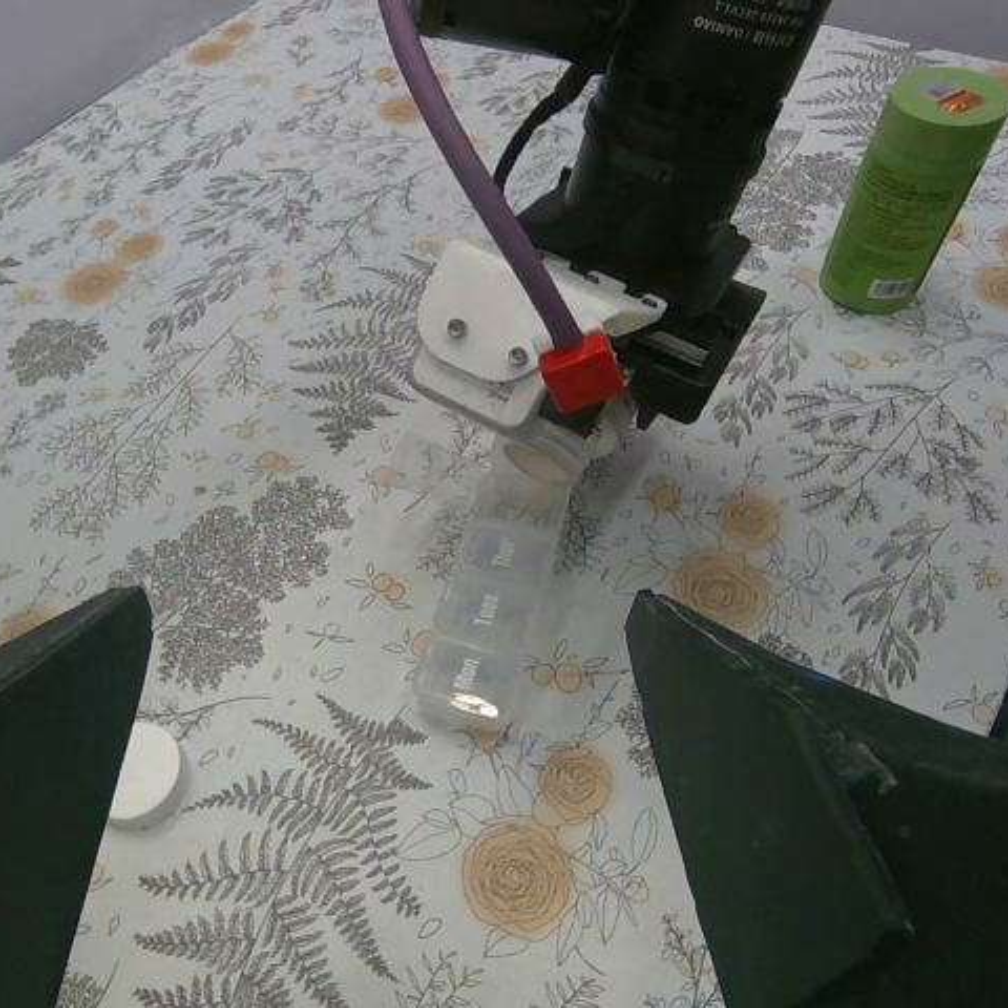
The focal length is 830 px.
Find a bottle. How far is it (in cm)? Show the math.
Pixel: (943, 116)
Opposite edges: (862, 164), (959, 213)
Size in pixels = sqrt((959 - 862)^2 + (213 - 164)^2) = 109 px
Real size ≈ 5.0 cm
Distance from the camera = focal length * real size / size in pixels = 830 * 5.0 / 109 = 38.1 cm
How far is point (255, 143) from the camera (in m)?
0.592
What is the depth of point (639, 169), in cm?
25.8
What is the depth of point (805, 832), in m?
0.087
